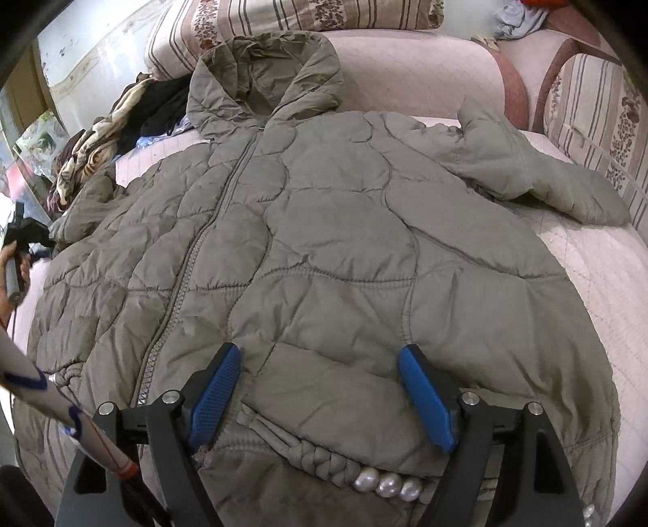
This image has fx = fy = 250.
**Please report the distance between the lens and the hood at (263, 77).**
0.360 meters

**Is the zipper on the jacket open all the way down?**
No, it is closed.

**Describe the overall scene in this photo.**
A grey-green quilted jacket with a hood is spread out on a pale pink quilted surface, with striped and pink cushions behind it. Two black gripper jaws with blue pads reach in from the bottom, near a braided band with pearl-like beads. A hand holding a dark device is partly visible at the left edge, and some clothes are piled behind the jacket on that side.

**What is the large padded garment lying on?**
The garment is lying on a pale pink quilted cover.

